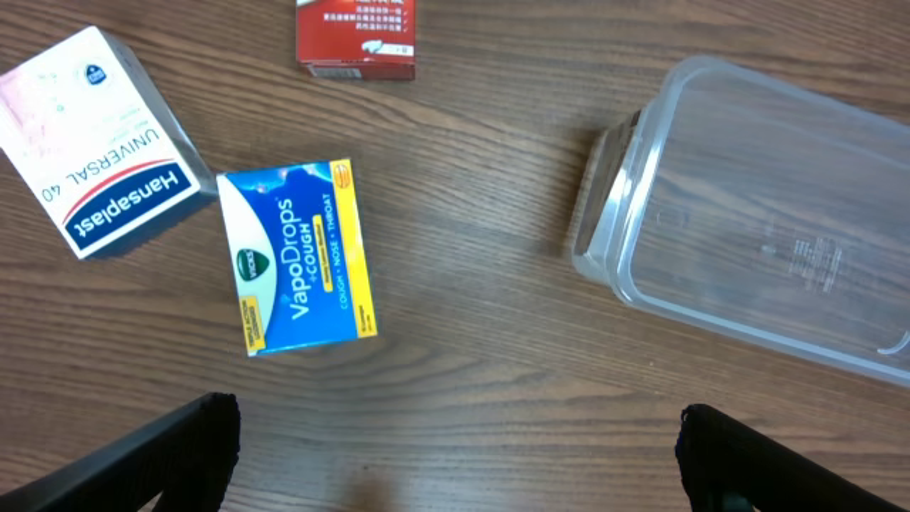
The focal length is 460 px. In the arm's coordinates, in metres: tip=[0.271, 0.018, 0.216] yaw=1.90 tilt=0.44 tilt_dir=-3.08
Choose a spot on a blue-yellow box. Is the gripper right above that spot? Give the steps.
Blue-yellow box: pixel (289, 205)
Spot straight below the gripper: (415, 295)
Offset right in the picture ≈ -0.077 m
Offset up in the picture ≈ 0.058 m
Picture right, in the arm's axes = (cos(yaw), sin(yaw)) = (cos(1.90), sin(1.90)) = (-0.323, 0.946)
Picture up, in the arm's axes = (-sin(yaw), cos(yaw)) = (-0.946, -0.323)
Move = offset right × picture right + offset up × picture up = -0.077 × (-0.323, 0.946) + 0.058 × (-0.946, -0.323) = (-0.030, -0.092) m
New position = tip + move = (0.271, 0.018) + (-0.030, -0.092) = (0.241, -0.074) m
Distance to move = √((-0.030)² + (-0.092)²) = 0.097 m
Lined up (within 0.02 m)? 0.097 ≥ 0.02, so no
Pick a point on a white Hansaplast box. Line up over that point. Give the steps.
White Hansaplast box: pixel (95, 144)
Spot straight below the gripper: (415, 295)
Offset right in the picture ≈ -0.181 m
Offset up in the picture ≈ 0.091 m
Picture right, in the arm's axes = (cos(yaw), sin(yaw)) = (cos(1.90), sin(1.90)) = (-0.323, 0.946)
Picture up, in the arm's axes = (-sin(yaw), cos(yaw)) = (-0.946, -0.323)
Move = offset right × picture right + offset up × picture up = -0.181 × (-0.323, 0.946) + 0.091 × (-0.946, -0.323) = (-0.028, -0.201) m
New position = tip + move = (0.271, 0.018) + (-0.028, -0.201) = (0.243, -0.183) m
Distance to move = √((-0.028)² + (-0.201)²) = 0.203 m
Lined up to begin with (within 0.02 m)? 0.203 ≥ 0.02, so no
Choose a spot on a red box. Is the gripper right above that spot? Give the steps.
Red box: pixel (356, 33)
Spot straight below the gripper: (415, 295)
Offset right in the picture ≈ -0.037 m
Offset up in the picture ≈ 0.162 m
Picture right, in the arm's axes = (cos(yaw), sin(yaw)) = (cos(1.90), sin(1.90)) = (-0.323, 0.946)
Picture up, in the arm's axes = (-sin(yaw), cos(yaw)) = (-0.946, -0.323)
Move = offset right × picture right + offset up × picture up = -0.037 × (-0.323, 0.946) + 0.162 × (-0.946, -0.323) = (-0.141, -0.087) m
New position = tip + move = (0.271, 0.018) + (-0.141, -0.087) = (0.130, -0.069) m
Distance to move = √((-0.141)² + (-0.087)²) = 0.166 m
Lined up (within 0.02 m)? 0.166 ≥ 0.02, so no
